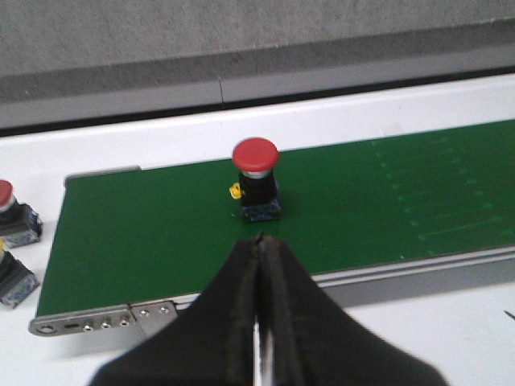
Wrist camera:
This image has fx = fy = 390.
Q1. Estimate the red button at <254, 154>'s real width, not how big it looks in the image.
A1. 3.7 centimetres

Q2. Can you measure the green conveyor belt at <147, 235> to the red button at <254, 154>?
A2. 12.9 centimetres

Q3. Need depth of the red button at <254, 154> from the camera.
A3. 31.8 centimetres

